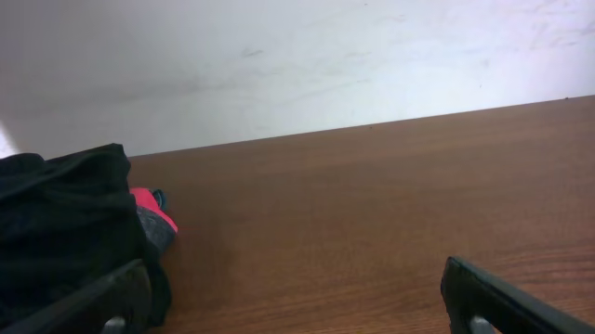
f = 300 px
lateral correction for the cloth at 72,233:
left
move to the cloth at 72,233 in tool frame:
left by 174 mm, then down by 76 mm, then forward by 114 mm
